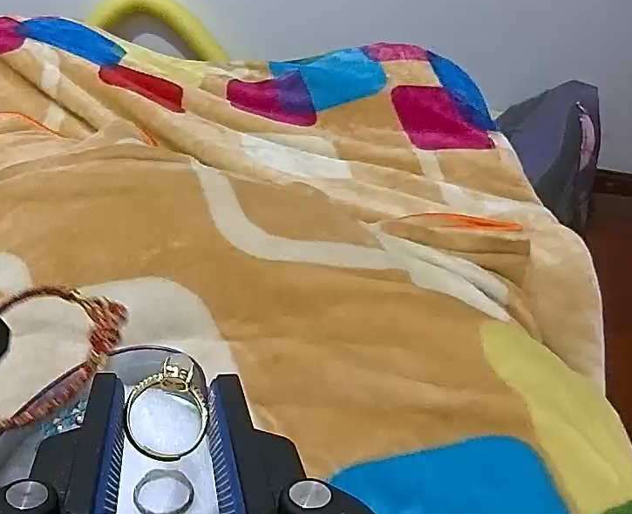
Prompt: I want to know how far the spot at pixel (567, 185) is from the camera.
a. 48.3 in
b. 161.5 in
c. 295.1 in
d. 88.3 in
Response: a. 48.3 in

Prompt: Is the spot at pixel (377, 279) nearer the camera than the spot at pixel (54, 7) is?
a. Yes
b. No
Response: a. Yes

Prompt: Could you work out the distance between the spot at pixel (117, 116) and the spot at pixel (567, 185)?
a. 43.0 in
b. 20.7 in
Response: a. 43.0 in

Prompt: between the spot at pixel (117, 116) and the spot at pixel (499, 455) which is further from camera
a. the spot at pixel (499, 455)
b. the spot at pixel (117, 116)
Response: b. the spot at pixel (117, 116)

